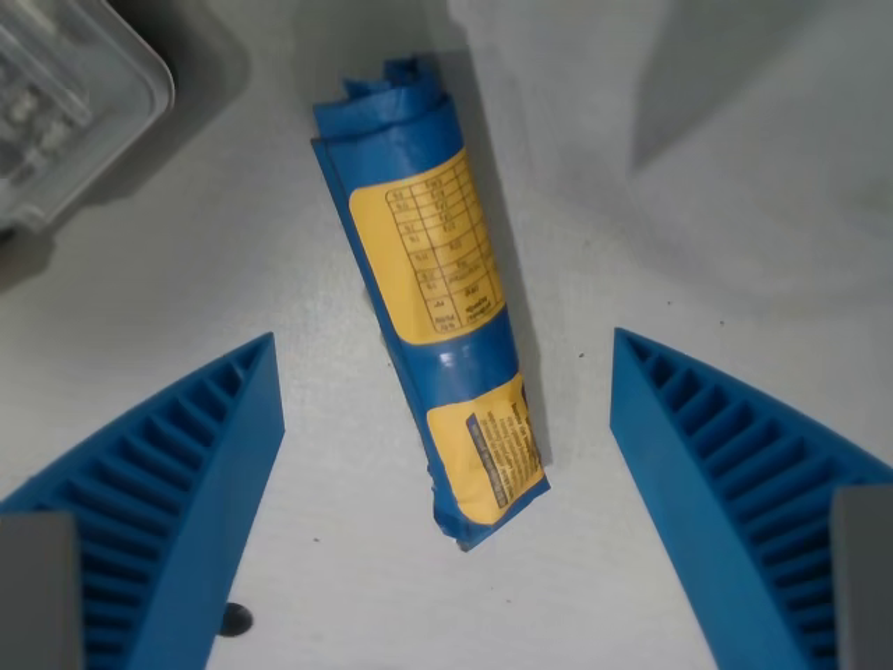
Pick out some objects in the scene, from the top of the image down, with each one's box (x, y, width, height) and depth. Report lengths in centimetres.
- clear plastic container: [0, 0, 173, 230]; 21.6 cm
- blue rolled plastic packet: [313, 59, 235, 490]; 21.9 cm
- small black object: [218, 603, 36, 35]; 32.5 cm

